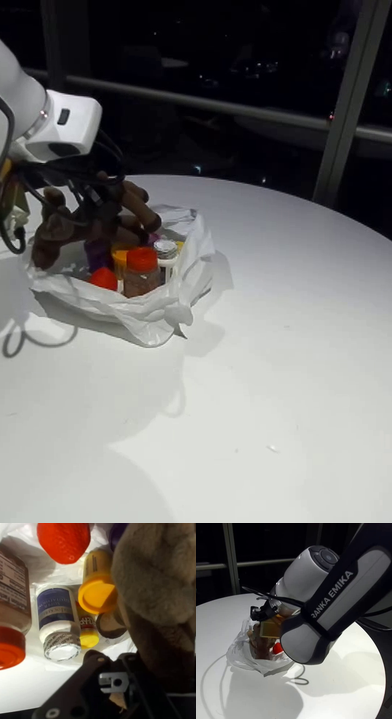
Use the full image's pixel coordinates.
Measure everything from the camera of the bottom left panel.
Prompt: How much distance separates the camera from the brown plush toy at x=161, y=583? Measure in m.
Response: 0.103 metres

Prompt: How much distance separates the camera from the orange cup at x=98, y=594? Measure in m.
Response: 0.199 metres

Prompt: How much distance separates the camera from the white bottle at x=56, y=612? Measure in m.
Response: 0.218 metres

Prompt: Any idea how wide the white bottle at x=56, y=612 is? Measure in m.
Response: 0.043 metres

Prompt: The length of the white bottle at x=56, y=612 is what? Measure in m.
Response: 0.090 metres

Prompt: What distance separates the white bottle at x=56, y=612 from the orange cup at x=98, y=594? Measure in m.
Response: 0.054 metres

